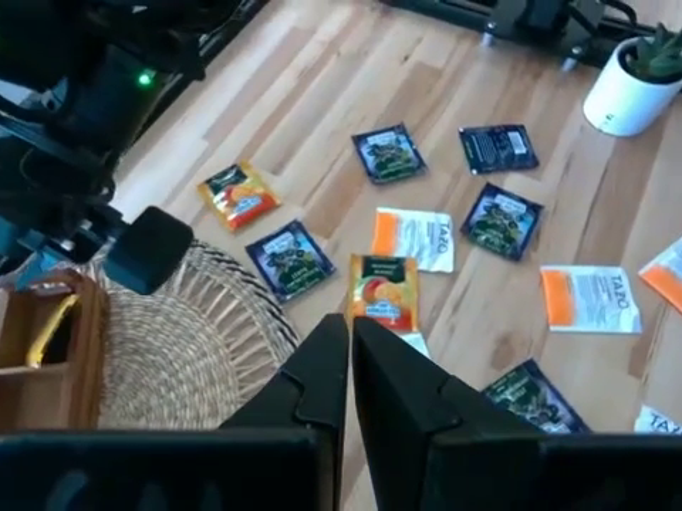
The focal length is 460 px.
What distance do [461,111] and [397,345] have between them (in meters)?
0.532

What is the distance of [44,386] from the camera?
0.393 meters

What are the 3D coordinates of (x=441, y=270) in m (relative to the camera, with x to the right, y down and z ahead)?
(0.099, 0.015, 0.465)

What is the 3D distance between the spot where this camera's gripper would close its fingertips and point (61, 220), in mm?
213

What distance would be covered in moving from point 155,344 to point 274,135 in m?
0.276

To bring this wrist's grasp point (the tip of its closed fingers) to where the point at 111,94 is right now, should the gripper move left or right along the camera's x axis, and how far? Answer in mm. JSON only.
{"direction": "left", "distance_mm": 132}

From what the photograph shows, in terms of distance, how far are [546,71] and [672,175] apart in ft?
0.634

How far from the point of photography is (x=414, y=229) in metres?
0.484

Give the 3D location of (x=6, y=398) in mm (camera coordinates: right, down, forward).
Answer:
(-287, 122, 373)

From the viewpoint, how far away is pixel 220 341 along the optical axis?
16.76 inches

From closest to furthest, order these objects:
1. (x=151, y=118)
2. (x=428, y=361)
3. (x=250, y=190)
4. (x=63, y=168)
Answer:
(x=428, y=361) → (x=63, y=168) → (x=250, y=190) → (x=151, y=118)

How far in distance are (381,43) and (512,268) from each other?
35.8 cm

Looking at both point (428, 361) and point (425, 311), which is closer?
point (428, 361)

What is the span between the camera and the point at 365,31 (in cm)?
63.5

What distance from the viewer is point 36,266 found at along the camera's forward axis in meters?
0.312

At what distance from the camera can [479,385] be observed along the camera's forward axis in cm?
41.4

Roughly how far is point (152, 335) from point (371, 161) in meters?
0.299

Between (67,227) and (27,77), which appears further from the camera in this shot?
(67,227)

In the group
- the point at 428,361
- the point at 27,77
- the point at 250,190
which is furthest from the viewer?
the point at 250,190

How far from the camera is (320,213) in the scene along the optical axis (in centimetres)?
49.7

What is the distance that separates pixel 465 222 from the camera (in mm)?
492

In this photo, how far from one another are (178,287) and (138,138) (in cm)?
21.5

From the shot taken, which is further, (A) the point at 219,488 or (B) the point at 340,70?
(B) the point at 340,70

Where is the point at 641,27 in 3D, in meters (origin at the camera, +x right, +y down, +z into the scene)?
(0.386, -0.294, 0.615)

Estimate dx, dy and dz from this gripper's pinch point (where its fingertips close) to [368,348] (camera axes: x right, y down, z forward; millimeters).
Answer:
(2, -2, -23)

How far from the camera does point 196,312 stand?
1.439 ft

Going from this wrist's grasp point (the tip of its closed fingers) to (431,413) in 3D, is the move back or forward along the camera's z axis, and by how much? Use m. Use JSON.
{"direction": "back", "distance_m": 0.047}
